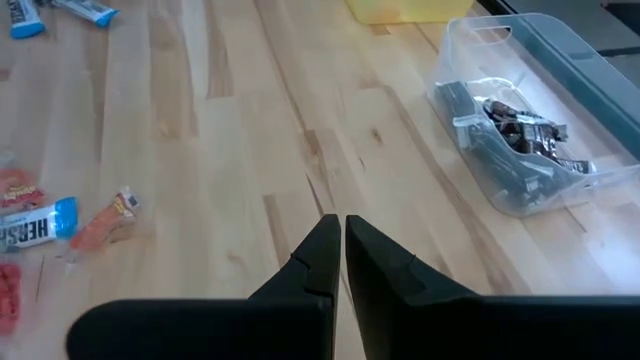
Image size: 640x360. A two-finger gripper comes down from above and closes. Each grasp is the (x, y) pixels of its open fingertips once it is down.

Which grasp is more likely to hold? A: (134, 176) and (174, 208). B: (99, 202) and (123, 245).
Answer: B

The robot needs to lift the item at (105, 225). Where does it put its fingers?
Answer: [[95, 211], [130, 237]]

